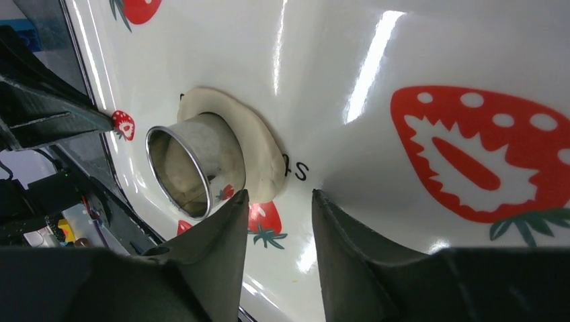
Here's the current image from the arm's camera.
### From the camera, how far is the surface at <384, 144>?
Roughly 11.7 cm.

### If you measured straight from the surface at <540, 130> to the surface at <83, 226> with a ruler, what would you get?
84.3 cm or so.

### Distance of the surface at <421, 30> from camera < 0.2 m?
Yep

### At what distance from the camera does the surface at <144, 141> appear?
The depth is 26.2 cm.

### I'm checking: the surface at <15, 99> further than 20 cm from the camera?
Yep

